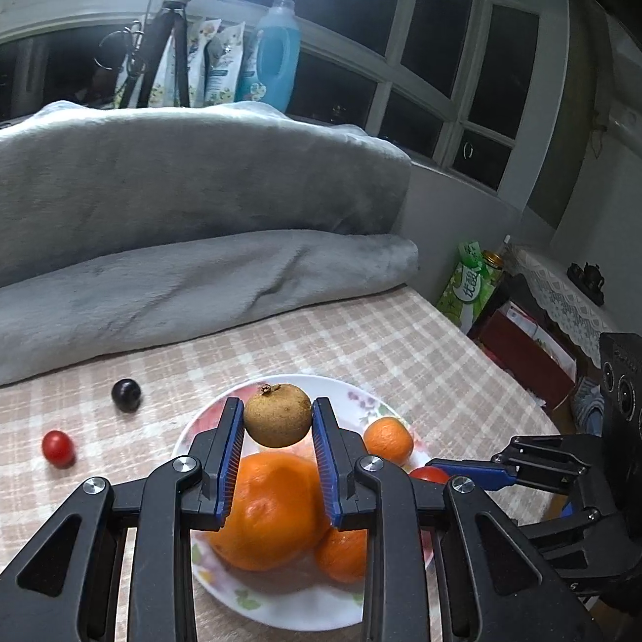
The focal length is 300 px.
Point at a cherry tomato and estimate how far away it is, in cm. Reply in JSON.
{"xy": [58, 448], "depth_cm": 15.3}
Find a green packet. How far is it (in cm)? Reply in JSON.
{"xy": [467, 287], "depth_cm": 64.3}
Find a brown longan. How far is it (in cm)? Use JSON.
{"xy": [278, 415], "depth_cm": 10.9}
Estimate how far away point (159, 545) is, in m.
0.049
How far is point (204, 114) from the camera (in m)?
0.209
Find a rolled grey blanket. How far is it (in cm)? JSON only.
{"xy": [166, 292], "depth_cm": 25.8}
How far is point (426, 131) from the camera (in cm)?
136.7
